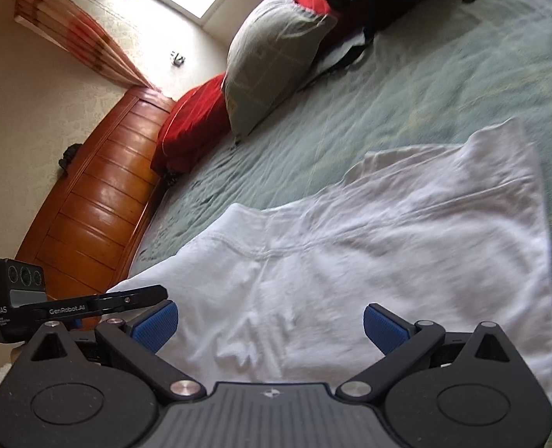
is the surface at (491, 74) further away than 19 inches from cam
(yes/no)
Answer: No.
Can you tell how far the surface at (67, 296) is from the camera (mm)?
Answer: Roughly 1003 millimetres from the viewpoint.
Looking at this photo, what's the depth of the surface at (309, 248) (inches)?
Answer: About 12.0 inches from the camera.
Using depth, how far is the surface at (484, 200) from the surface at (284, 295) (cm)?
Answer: Estimated: 21.1 centimetres.
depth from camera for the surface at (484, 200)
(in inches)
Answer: I'd estimate 6.5 inches.
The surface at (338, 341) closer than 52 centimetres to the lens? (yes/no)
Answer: Yes.
